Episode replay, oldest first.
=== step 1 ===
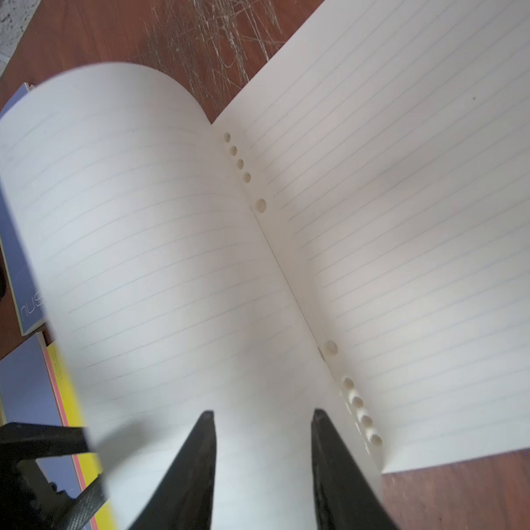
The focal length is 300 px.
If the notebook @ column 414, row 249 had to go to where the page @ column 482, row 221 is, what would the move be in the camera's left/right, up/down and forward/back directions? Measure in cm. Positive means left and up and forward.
[-2.3, 1.0, -1.3]
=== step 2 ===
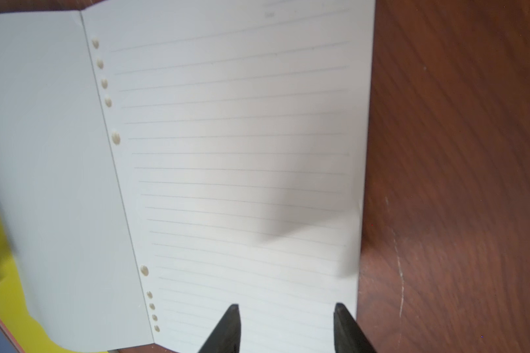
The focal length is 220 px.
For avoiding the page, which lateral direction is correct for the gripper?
right
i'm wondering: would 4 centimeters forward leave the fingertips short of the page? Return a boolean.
True
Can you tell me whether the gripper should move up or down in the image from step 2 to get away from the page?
down
